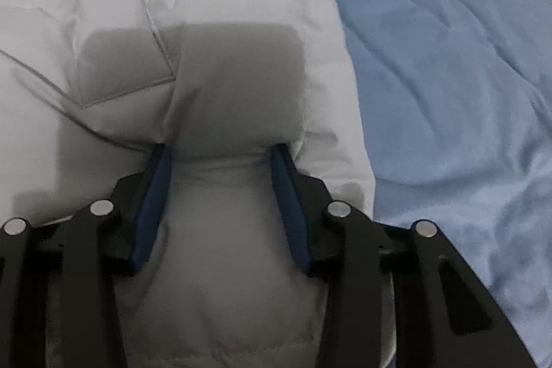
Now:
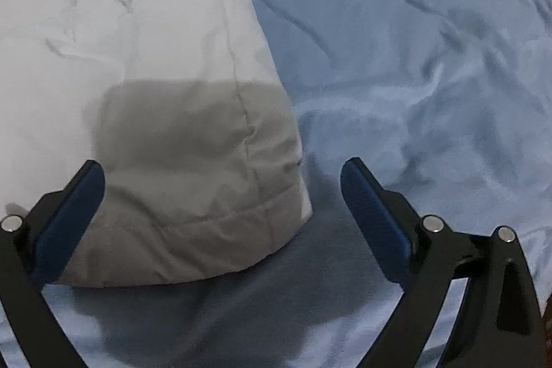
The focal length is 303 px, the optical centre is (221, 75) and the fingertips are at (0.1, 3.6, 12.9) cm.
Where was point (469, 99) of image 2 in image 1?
out of view
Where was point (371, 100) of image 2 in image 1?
[474, 204]
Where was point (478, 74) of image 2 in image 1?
out of view
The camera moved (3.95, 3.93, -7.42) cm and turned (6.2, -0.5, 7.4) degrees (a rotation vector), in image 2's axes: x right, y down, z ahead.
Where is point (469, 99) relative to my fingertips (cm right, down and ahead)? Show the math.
In image 1: out of view, so can't triangulate
Depth ≈ 14.3 cm
Right of the camera ≈ 15.7 cm
Down from the camera ≈ 1.6 cm
From the fingertips = (right, down, depth) − fingertips = (15.7, 1.6, 14.3) − (0.1, 3.6, 12.9) = (15.6, -2.0, 1.4) cm
Between the fingers? no
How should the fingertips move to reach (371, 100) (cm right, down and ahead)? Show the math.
In image 1: (474, 204)
Lens distortion: too large to triangulate
Depth ≈ 16.7 cm
Right of the camera ≈ 9.1 cm
Down from the camera ≈ 1.6 cm
From the fingertips = (right, down, depth) − fingertips = (9.1, 1.6, 16.7) − (0.1, 3.6, 12.9) = (9.0, -2.0, 3.8) cm
Between the fingers? no
